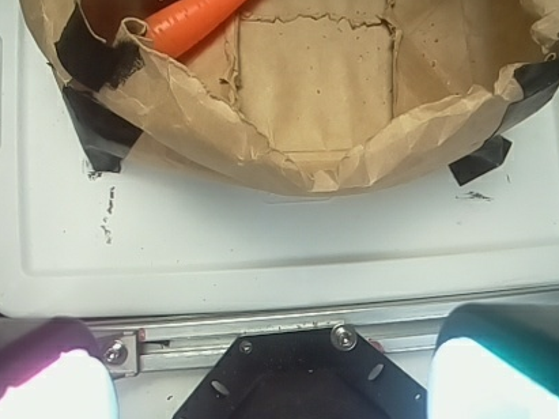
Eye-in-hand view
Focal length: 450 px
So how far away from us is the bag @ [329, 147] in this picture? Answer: 28.6 cm
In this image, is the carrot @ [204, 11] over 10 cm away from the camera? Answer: Yes
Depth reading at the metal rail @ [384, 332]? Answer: 28.7 cm
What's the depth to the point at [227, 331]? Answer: 28.1 cm
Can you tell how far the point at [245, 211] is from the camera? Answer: 28.4 cm
